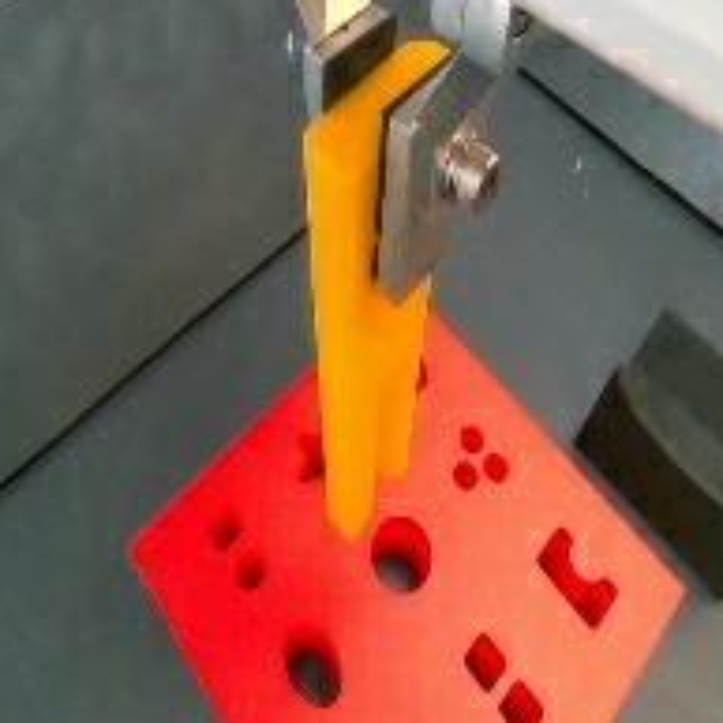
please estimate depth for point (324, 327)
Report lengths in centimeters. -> Relative to the camera, point (324, 327) sits at a depth of 16.0 cm.
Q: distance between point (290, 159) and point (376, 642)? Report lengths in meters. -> The vector from point (290, 159) to point (376, 642) has a length of 0.301 m.
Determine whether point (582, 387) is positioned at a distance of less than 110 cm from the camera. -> yes
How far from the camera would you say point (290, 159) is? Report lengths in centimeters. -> Point (290, 159) is at a depth of 48.7 cm.
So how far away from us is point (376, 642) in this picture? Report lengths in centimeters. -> Point (376, 642) appears at a camera distance of 32.2 cm.
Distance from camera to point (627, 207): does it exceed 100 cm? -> no
